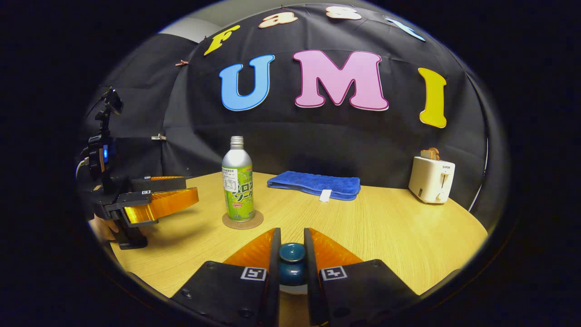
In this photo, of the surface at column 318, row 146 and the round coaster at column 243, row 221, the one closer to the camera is the round coaster at column 243, row 221.
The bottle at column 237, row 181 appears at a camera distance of twenty-seven centimetres.
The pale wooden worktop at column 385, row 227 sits twenty-six centimetres from the camera.
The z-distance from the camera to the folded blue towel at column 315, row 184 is fifty-seven centimetres.
